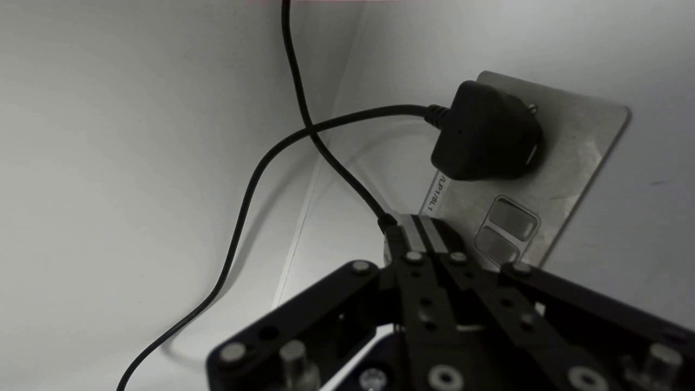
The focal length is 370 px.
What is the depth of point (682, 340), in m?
0.09
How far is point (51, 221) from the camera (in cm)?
31.1
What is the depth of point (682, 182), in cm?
13.0
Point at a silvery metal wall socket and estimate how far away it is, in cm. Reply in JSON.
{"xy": [510, 215], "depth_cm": 18.7}
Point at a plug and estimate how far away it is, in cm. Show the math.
Location: (488, 147)
Endpoints: (482, 84), (485, 178)
Span in pixels = √((485 − 482)² + (178 − 84)²) = 94 px
Actual span ≈ 4.6 cm
Distance from the camera = focal length × actual span / span in pixels = 370 × 4.6 / 94 = 18.1 cm
